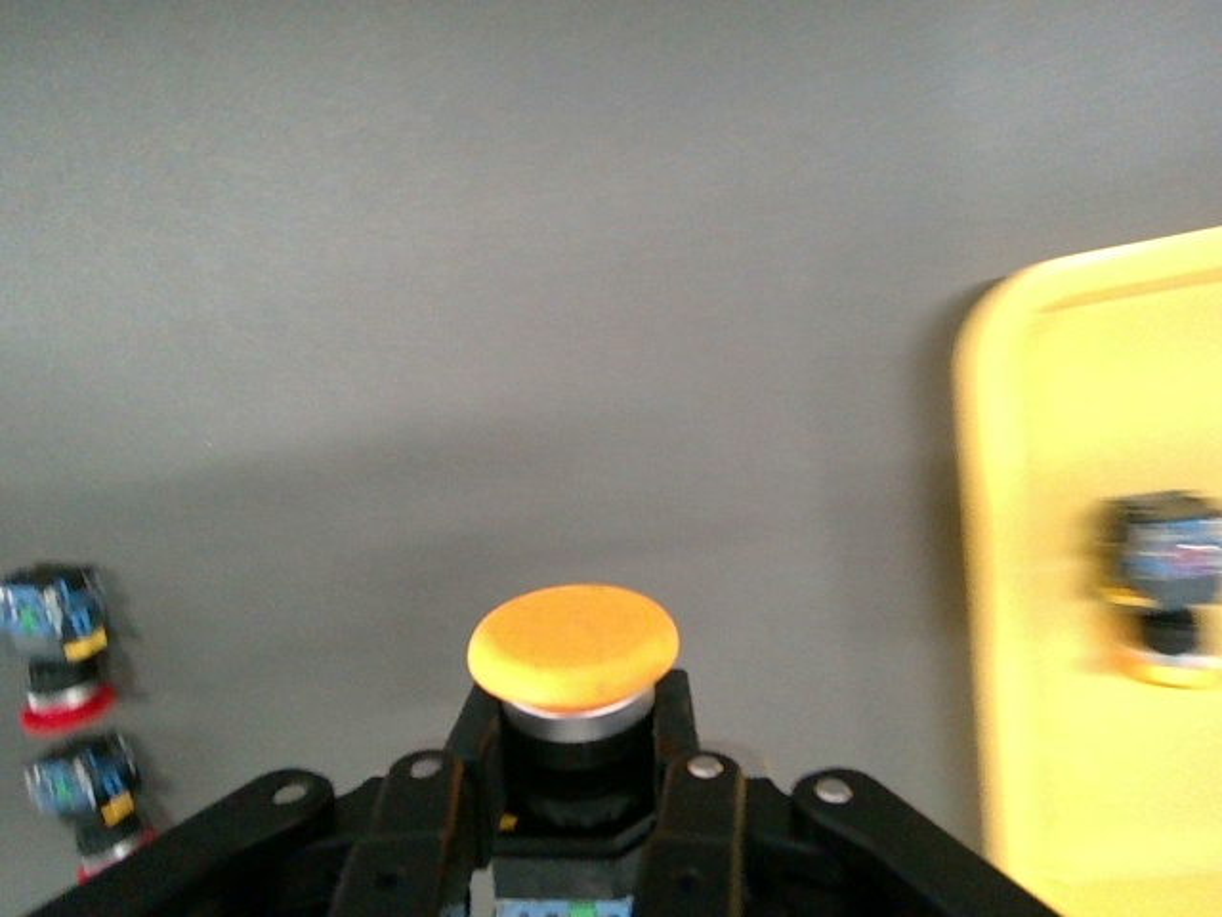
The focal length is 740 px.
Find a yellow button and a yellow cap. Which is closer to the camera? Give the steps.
Yellow button: at (573, 646), depth ≈ 13.9 cm
Yellow cap: at (1165, 583), depth ≈ 28.4 cm
Depths: 13.9 < 28.4
Closer to the camera: yellow button
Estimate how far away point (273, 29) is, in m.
0.291
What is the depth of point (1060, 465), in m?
0.305
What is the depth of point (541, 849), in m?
0.136
